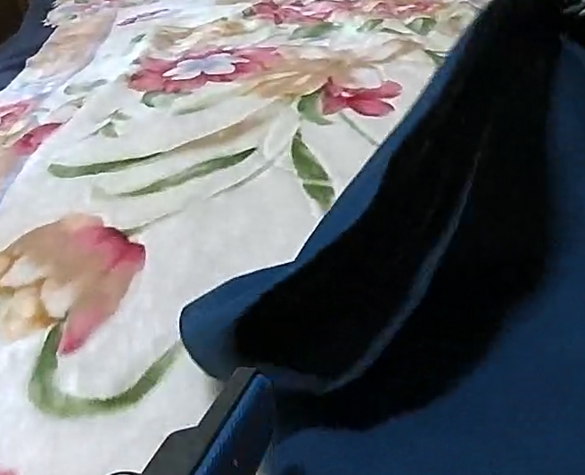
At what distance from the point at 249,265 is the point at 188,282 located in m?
0.04

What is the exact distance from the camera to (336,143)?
0.46m

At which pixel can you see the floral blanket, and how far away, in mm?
(120, 173), 463 mm

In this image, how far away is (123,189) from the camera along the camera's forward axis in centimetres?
43.9

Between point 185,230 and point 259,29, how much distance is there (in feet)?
1.76

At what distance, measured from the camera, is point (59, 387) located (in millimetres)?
275

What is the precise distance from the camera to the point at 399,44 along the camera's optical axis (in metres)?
0.66

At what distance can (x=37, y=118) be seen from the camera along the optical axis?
2.118 feet

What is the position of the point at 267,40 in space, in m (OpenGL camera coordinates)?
(-0.046, 0.277, -0.755)

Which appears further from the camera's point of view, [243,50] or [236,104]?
[243,50]

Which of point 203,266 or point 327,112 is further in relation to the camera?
point 327,112

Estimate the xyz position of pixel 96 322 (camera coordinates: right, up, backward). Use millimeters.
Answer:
(-119, -49, -313)

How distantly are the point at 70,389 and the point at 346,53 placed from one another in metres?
0.53

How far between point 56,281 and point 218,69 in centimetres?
39.8

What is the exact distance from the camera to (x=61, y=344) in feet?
0.99

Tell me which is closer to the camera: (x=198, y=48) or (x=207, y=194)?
(x=207, y=194)

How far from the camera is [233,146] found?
1.568 ft

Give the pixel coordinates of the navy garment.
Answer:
(548, 352)

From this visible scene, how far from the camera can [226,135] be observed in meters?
0.50
